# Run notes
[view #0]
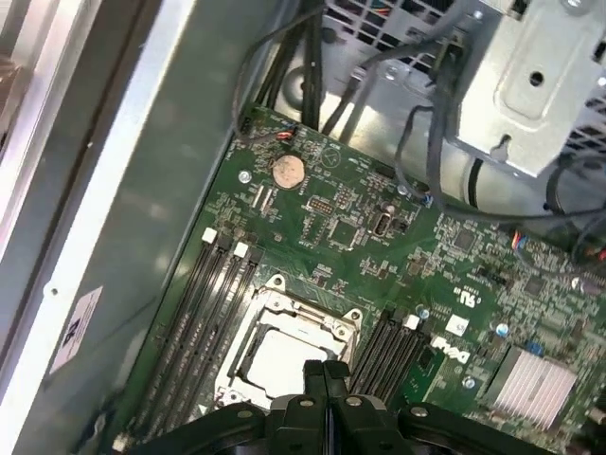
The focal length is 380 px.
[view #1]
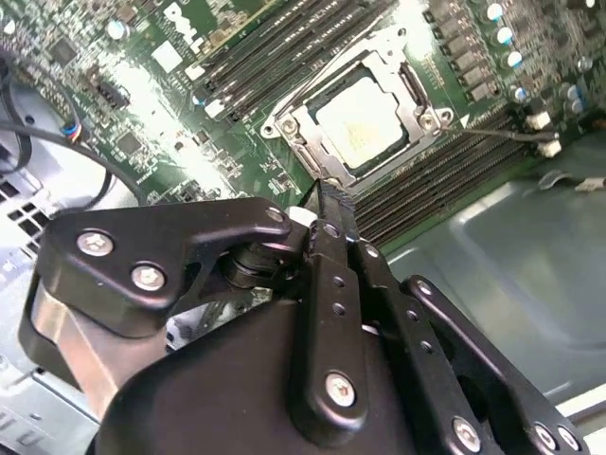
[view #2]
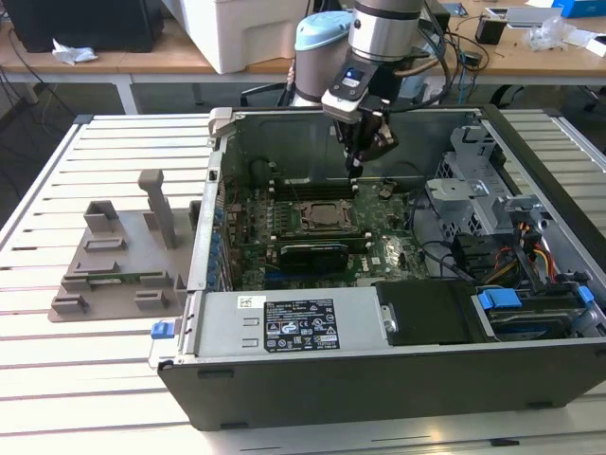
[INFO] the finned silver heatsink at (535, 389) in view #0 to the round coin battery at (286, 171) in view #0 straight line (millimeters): 222
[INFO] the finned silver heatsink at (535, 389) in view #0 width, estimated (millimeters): 49
